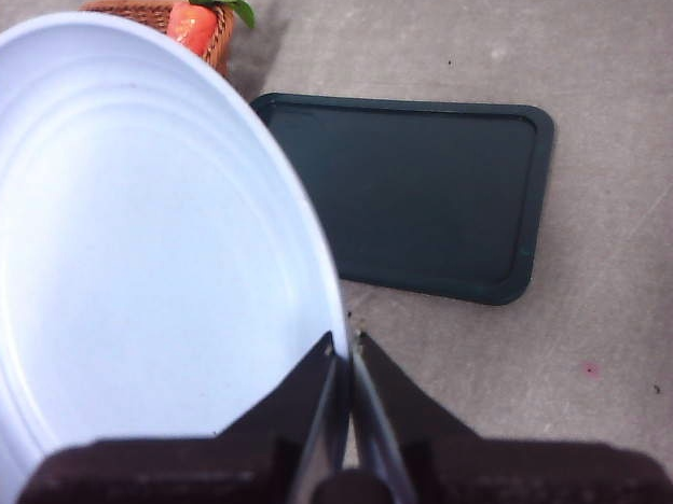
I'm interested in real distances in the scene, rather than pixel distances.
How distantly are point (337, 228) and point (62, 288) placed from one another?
0.738 feet

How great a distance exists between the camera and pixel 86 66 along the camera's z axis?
15.5 centimetres

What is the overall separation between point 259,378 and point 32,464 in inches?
4.06

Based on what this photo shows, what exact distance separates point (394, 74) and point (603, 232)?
0.723ft

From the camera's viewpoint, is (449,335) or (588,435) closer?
(588,435)

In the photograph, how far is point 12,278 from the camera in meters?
0.189

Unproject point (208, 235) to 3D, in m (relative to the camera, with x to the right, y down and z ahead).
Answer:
(-0.042, -0.005, 0.160)

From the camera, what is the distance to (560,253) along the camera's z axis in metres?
0.332

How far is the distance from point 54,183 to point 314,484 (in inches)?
5.82

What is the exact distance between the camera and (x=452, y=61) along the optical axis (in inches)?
16.57

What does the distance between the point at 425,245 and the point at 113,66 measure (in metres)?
0.250

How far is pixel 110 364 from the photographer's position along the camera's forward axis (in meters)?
0.184

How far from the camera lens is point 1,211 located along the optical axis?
18.5cm

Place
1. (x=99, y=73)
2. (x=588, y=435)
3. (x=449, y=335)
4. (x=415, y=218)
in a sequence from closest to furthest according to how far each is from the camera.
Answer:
(x=99, y=73) < (x=588, y=435) < (x=449, y=335) < (x=415, y=218)

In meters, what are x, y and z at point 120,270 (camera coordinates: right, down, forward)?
(-0.077, 0.007, 0.176)

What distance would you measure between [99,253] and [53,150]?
4.0 centimetres

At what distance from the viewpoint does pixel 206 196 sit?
0.158 meters

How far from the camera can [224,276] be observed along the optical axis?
161 millimetres

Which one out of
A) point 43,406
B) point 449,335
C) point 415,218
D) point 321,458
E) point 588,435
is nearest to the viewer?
point 321,458

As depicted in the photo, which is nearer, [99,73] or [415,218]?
[99,73]

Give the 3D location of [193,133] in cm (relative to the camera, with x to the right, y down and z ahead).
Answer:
(-4.5, -3.7, 15.3)

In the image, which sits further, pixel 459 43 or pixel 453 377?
pixel 459 43

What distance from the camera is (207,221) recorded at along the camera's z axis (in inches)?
6.27
